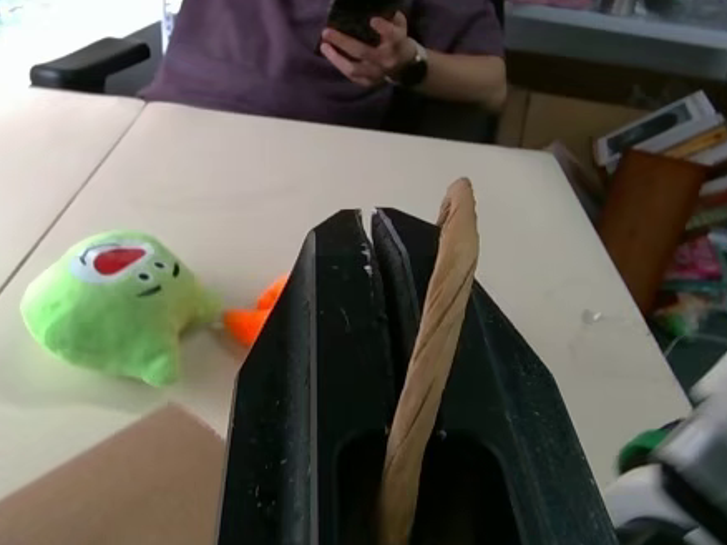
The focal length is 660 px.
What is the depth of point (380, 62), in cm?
80.3
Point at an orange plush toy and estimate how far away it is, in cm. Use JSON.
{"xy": [243, 323], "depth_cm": 36.8}
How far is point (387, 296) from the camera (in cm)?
7.2
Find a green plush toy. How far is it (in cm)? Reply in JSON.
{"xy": [110, 309], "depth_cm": 31.7}
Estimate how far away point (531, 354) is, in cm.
6.9
